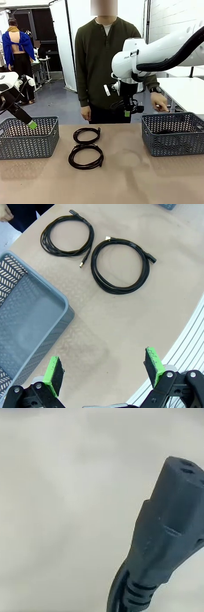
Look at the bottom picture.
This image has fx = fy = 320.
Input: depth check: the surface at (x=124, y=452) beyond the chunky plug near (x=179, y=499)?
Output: Yes
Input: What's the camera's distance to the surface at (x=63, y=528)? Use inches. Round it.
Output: Roughly 13in
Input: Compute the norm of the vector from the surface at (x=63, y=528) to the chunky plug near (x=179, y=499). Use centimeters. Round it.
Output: Roughly 23cm
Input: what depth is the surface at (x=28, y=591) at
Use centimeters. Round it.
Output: Roughly 33cm
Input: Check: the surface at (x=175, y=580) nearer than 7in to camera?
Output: No
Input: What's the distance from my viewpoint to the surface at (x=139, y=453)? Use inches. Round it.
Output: Roughly 12in
